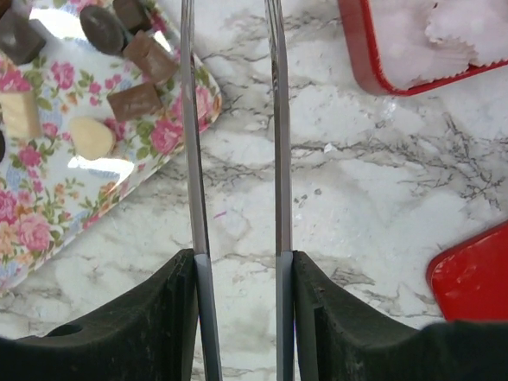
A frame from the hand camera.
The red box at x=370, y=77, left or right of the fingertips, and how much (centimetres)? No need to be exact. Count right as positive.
+8

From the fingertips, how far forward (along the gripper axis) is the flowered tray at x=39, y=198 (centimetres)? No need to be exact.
13

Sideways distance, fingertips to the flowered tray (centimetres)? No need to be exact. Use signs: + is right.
-18

